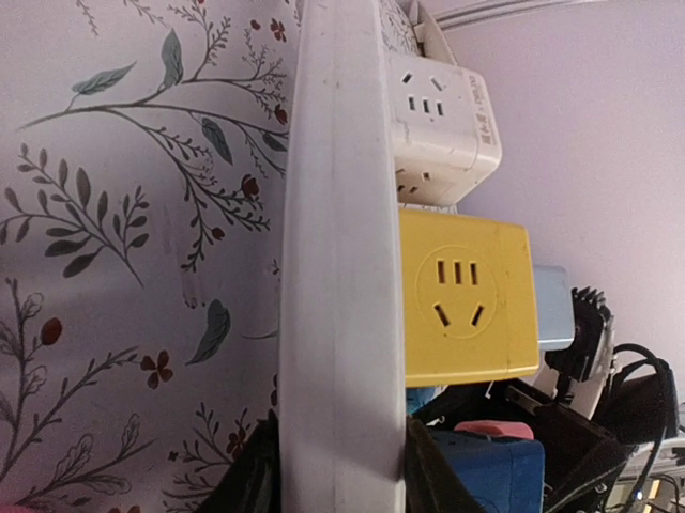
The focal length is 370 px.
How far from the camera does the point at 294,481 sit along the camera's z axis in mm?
70

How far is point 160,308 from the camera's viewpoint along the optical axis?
0.364 ft

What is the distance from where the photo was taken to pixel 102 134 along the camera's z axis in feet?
0.313

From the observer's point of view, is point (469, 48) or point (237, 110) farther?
point (469, 48)

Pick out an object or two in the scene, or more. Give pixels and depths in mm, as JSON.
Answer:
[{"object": "strip", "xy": [343, 268], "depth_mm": 85}]

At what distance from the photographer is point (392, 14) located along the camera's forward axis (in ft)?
1.477

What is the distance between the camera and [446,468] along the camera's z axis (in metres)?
0.067

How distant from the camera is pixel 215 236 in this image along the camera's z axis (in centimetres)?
13.8

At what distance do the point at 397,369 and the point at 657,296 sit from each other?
73.2cm

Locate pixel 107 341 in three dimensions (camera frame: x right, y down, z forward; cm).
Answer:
(-6.9, 2.7, 9.2)

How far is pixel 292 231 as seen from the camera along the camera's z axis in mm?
87

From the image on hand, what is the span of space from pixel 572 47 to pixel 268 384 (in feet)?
2.492

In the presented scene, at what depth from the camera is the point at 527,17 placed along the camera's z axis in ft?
1.831

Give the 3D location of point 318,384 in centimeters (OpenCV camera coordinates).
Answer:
(-0.5, 2.9, 7.6)

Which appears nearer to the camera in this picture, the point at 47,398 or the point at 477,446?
the point at 47,398

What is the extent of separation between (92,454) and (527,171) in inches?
28.07

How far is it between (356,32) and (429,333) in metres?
0.105

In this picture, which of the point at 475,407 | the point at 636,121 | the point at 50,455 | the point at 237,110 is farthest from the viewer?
the point at 636,121
